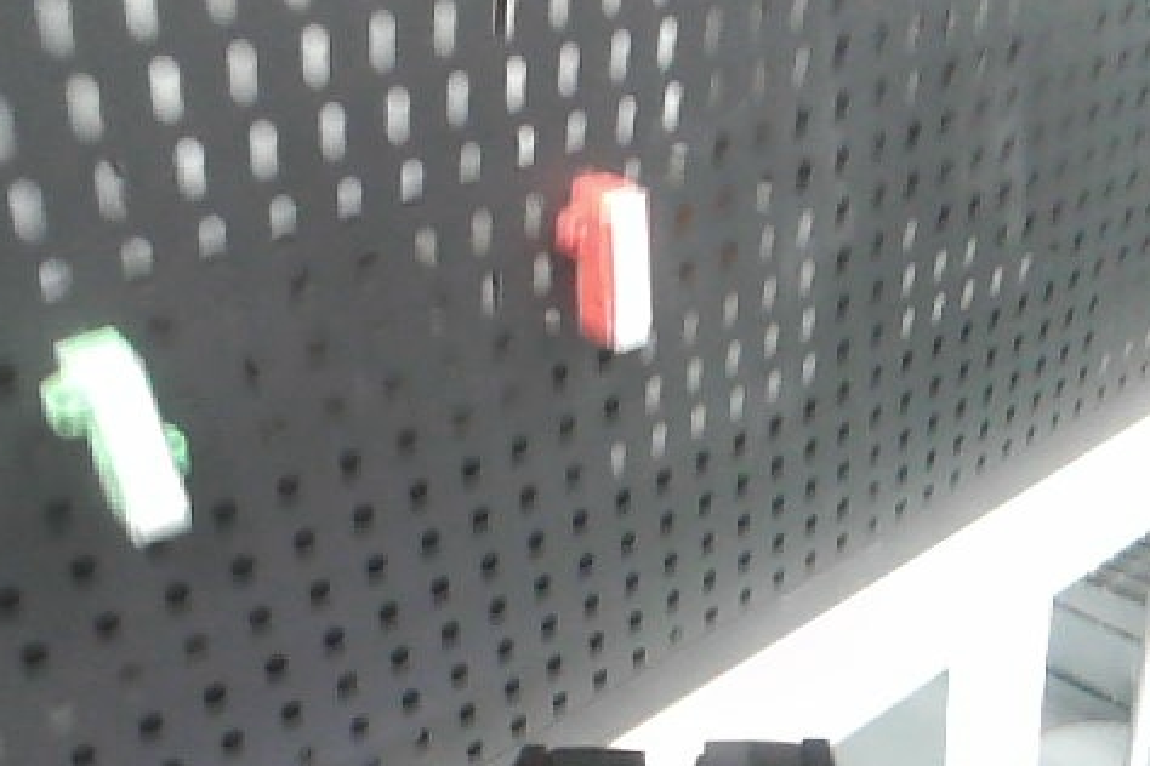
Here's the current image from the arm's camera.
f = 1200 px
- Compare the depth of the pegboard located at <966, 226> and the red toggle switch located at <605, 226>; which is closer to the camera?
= red toggle switch
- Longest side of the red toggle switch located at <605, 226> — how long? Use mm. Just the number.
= 45
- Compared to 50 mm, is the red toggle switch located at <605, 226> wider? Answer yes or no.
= no
